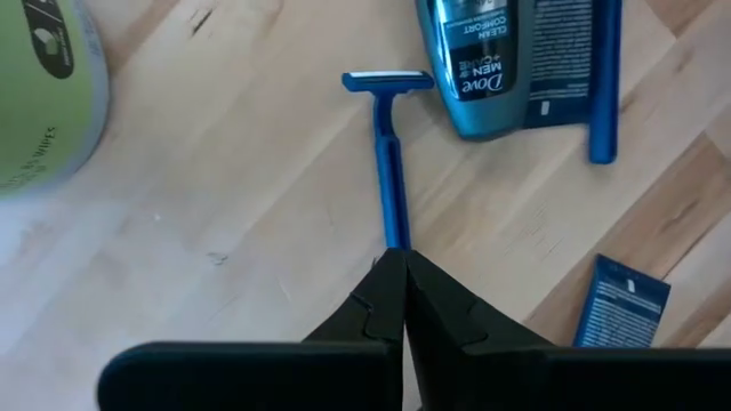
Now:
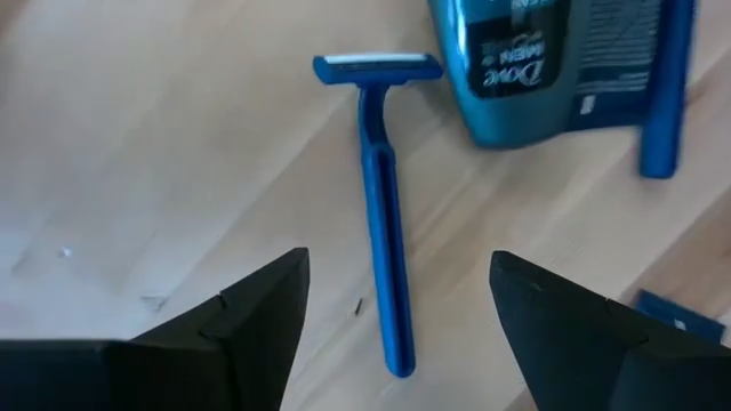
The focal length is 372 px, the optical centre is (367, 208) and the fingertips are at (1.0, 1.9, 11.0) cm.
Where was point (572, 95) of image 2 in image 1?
[528, 98]
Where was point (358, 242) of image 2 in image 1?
[371, 214]
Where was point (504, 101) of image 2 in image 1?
[478, 102]
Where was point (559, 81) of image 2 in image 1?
[515, 87]
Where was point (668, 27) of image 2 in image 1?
[600, 50]
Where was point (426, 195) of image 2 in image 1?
[424, 177]
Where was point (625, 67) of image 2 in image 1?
[570, 79]
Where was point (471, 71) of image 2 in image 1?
[453, 81]
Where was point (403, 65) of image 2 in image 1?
[406, 78]
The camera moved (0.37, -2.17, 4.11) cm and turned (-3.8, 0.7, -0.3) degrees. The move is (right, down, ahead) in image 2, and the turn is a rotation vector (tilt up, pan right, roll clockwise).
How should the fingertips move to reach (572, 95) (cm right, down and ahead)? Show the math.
Match in image 1: (528, 98)
Lens distortion: small
Without the rotation = (528, 98) rotated by (3.8, -0.7, 0.3) degrees = (527, 72)
Disparity in x = 527 − 572 = -45 px
Pixels from centre = 527 − 367 = 160 px
Depth = (focal length × move right − pixels from centre × move ahead) ÷ disparity = (372 × 0.37 − 160 × 4.11) ÷ (-45) = (137.64 − 657.6) ÷ (-45) = -519.96 ÷ (-45) = 11.6 cm
Right of the camera = (x − centre x) × depth ÷ focal length = (572 − 367) × 11.6 ÷ 372 = 6.4 cm
Down from the camera = (y − centre y) × depth ÷ focal length = (95 − 208) × 11.6 ÷ 372 = -3.5 cm
From the fingertips = (right, down, depth) − fingertips = (6.4, -3.5, 11.6) − (1.0, 1.9, 11.0) = (5.4, -5.4, 0.6) cm
Between the fingers? no
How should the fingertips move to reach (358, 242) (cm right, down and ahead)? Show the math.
Match in image 1: (371, 214)
Lens distortion: small
Without the rotation = (371, 214) rotated by (3.8, -0.7, 0.3) degrees = (366, 189)
Disparity in y = 189 − 242 = -53 px
Pixels from centre = 189 − 208 = -19 px
Depth = (focal length × move down − pixels from centre × move ahead) ÷ disparity = (372 × (-2.17) − (-19) × 4.11) ÷ (-53) = (-807.24 − (-78.09)) ÷ (-53) = -729.15 ÷ (-53) = 13.8 cm
Right of the camera = (x − centre x) × depth ÷ focal length = (358 − 367) × 13.8 ÷ 372 = -0.3 cm
Down from the camera = (y − centre y) × depth ÷ focal length = (242 − 208) × 13.8 ÷ 372 = 1.3 cm
From the fingertips = (right, down, depth) − fingertips = (-0.3, 1.3, 13.8) − (1.0, 1.9, 11.0) = (-1.3, -0.6, 2.8) cm
Between the fingers? no
